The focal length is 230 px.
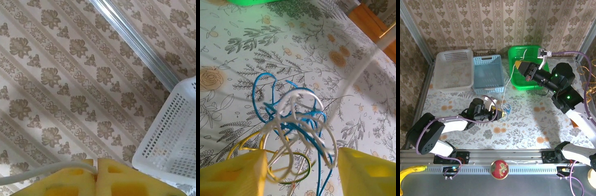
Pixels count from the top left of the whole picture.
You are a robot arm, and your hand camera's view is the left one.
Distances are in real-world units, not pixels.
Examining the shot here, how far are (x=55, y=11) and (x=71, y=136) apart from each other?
0.42m

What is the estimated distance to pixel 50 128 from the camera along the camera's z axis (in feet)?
2.50

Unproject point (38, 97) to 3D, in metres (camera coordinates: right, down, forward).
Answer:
(-0.190, -0.002, 0.745)

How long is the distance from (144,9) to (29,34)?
38.0cm

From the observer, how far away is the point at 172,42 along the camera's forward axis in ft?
2.55

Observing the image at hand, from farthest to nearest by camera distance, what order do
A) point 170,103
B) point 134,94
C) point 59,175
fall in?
point 134,94
point 170,103
point 59,175

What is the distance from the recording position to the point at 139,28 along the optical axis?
82.8 centimetres

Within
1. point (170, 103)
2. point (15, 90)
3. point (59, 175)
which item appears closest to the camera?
point (59, 175)

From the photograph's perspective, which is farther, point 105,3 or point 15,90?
point 105,3

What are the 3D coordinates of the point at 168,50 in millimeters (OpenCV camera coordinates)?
(252, -169, 822)

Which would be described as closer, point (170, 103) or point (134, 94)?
point (170, 103)

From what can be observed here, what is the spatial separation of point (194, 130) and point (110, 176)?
0.72m

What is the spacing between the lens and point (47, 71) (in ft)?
2.48

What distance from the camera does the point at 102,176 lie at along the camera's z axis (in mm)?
77

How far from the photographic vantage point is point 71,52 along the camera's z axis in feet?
2.58

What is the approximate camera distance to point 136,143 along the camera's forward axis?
0.89 metres

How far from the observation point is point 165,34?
76.8cm

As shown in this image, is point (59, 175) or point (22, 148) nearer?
point (59, 175)

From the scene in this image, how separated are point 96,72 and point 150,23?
0.819 ft

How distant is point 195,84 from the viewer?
75.7 centimetres

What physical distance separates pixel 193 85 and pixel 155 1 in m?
0.30

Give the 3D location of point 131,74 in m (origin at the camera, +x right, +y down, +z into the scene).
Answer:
(0.128, -0.089, 0.883)

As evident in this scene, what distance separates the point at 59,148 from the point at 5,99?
0.774 ft
